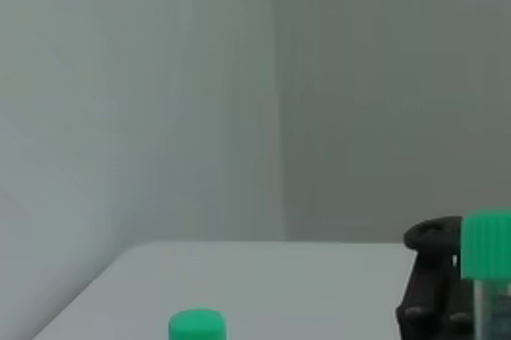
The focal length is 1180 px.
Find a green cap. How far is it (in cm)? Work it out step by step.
Location: (198, 329)
Endpoints: (169, 334), (225, 334)
Size in pixels = 225 − 169 = 56 px
Physical size ≈ 1.9 cm
Distance from the camera = focal length × physical size / size in pixels = 1180 × 1.9 / 56 = 40.0 cm
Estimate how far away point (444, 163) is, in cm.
102.1
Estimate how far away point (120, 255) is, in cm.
75.7
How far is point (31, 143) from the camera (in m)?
0.666
